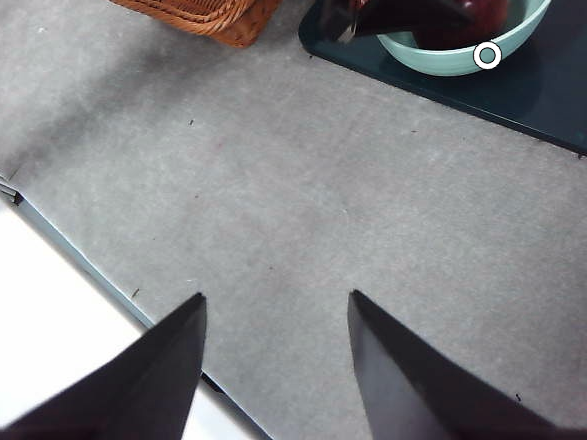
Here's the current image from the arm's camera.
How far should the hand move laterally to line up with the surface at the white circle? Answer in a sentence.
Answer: Measured sideways from the fingers, the position of the surface at the white circle is 5.2 in right.
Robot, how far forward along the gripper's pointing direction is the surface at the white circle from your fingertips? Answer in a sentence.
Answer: The forward offset of the surface at the white circle from the gripper's fingertips along the gripper's axis is 7.5 in.
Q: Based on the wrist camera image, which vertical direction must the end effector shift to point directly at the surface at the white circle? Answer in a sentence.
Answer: In the wrist camera image, pointing straight at the surface at the white circle requires the gripper to move up.
